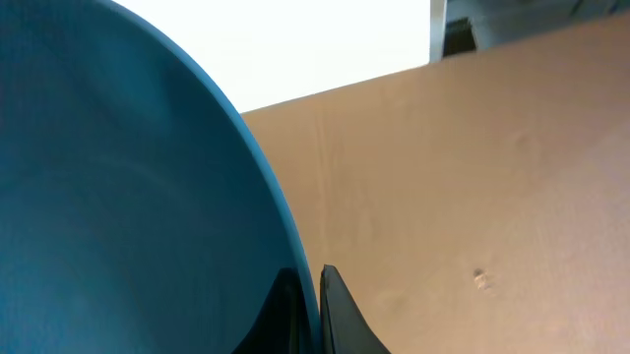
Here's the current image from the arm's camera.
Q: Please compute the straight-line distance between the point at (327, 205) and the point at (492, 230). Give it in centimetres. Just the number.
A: 21.9
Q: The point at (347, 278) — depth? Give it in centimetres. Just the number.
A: 45.4
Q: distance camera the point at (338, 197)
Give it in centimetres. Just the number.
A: 47.2
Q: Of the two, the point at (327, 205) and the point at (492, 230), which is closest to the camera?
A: point at (492, 230)
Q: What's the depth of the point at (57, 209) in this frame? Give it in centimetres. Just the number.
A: 13.9
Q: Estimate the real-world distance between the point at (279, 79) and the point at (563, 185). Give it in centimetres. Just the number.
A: 38.1
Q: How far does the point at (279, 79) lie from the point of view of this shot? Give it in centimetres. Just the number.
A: 44.6
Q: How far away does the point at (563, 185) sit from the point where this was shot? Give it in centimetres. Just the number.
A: 37.6
